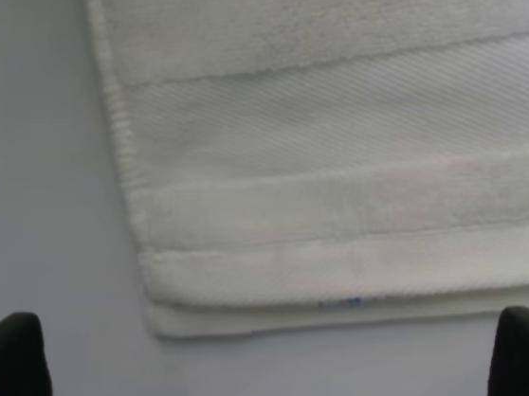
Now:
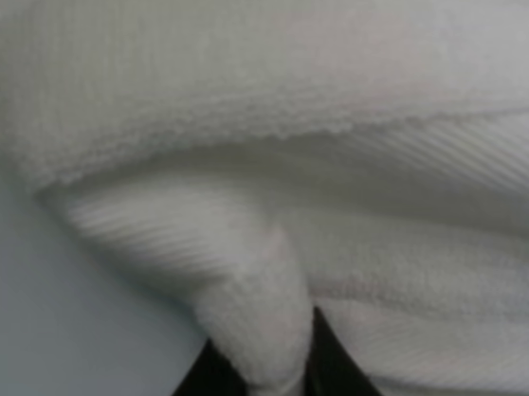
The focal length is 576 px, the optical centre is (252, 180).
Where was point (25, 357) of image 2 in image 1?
[98, 217]
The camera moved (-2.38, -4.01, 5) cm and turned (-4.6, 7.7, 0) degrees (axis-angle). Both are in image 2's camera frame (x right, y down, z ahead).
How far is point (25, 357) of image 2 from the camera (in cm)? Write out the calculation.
Same point in image 1: (98, 217)
Lens distortion: small
With the camera's turn undone = (98, 217) rotated by (4.6, -7.7, 0) degrees = (12, 171)
Shift in y = 171 - 357 = -186 px
Pixels from centre = 171 - 180 = -9 px
Depth = (focal length · move down - pixels from centre · move ahead) / shift = (576 · (-4.01) - (-9) · 5) / (-186) = (-2309.76 - (-45)) / (-186) = -2264.76 / (-186) = 12.2 cm
